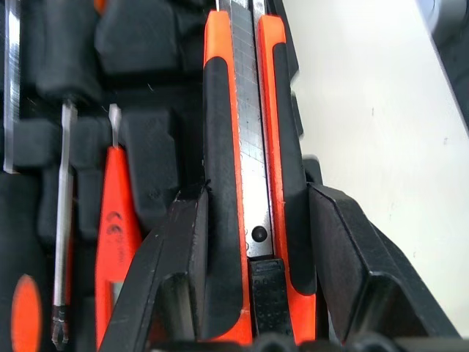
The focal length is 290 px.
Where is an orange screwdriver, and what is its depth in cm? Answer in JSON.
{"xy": [119, 238], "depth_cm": 10.4}
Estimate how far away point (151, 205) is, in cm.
10.8
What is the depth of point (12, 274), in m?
0.10
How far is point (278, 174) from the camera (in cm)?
10.2
